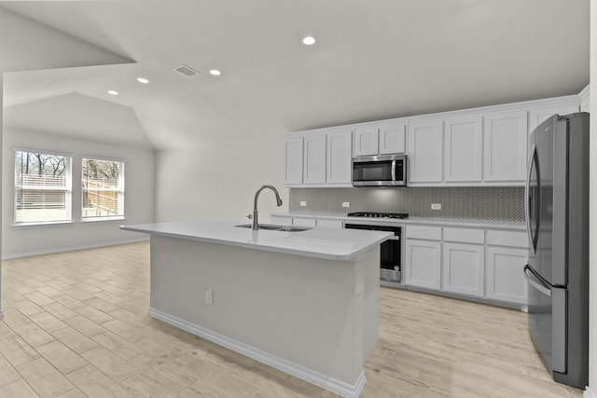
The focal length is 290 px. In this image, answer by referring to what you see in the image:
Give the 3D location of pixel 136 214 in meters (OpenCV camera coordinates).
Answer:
(-4.05, 0.40, 7.37)

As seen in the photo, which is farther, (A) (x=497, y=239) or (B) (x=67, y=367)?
(A) (x=497, y=239)

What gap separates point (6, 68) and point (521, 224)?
5.58m

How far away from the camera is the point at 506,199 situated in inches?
142

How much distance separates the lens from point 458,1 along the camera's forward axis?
242 cm

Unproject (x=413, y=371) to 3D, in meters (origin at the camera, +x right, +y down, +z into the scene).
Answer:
(0.79, 1.19, 2.03)

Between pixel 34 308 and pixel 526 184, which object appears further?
pixel 34 308

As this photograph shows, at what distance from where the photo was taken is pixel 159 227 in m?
2.66

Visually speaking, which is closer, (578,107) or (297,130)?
(578,107)

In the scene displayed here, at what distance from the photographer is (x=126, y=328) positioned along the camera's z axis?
8.60 ft

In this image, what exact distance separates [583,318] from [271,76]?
3821 mm

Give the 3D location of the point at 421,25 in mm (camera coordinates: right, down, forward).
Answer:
(1132, -1601, 2719)

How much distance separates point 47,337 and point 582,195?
410 cm

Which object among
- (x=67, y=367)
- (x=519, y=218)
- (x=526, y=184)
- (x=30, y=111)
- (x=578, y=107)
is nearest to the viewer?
(x=67, y=367)

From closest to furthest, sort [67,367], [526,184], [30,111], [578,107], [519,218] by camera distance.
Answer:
1. [67,367]
2. [526,184]
3. [578,107]
4. [519,218]
5. [30,111]

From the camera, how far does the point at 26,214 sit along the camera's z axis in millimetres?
5531

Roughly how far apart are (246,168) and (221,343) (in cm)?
423

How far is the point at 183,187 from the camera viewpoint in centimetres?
721

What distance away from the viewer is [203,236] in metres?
2.18

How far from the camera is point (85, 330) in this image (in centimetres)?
259

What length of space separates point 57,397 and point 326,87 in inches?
153

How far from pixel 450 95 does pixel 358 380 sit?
3.33 metres

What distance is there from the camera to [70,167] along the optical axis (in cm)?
610
